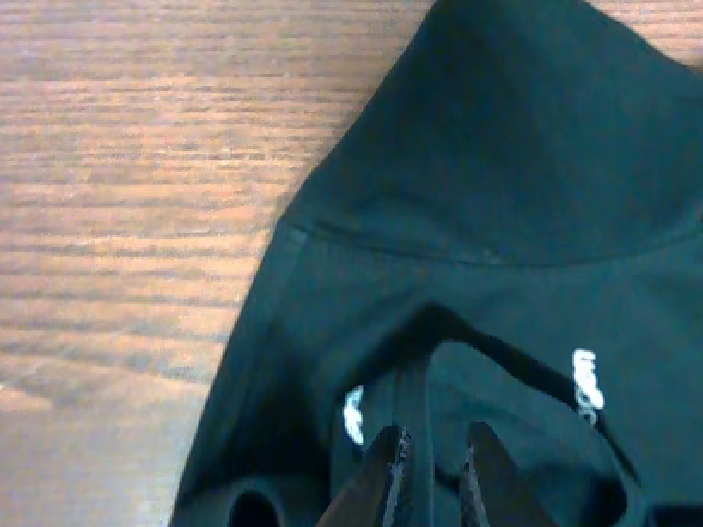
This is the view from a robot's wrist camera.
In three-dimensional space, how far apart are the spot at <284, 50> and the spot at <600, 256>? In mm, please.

170 millimeters.

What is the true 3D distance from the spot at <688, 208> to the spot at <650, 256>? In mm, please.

26 millimeters.

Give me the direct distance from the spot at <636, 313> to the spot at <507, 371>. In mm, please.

64 millimeters.

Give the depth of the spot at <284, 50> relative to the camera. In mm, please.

255 millimeters.

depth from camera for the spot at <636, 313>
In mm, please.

236 millimeters.

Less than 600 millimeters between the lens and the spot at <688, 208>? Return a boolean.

True

